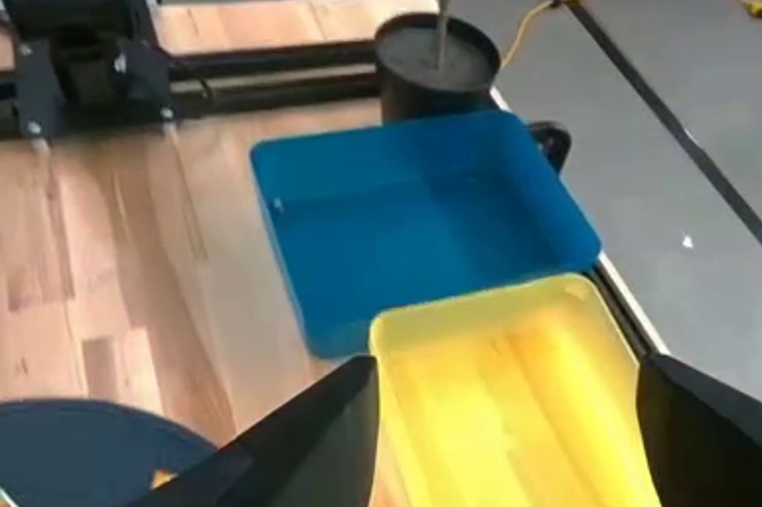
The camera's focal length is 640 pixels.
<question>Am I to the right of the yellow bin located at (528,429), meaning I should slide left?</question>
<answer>Nope</answer>
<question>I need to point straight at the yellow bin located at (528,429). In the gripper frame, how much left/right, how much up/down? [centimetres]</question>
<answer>Right: 4.8 cm, then down: 23.5 cm</answer>
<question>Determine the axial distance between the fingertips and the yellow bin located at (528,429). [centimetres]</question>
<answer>Approx. 32.3 cm</answer>
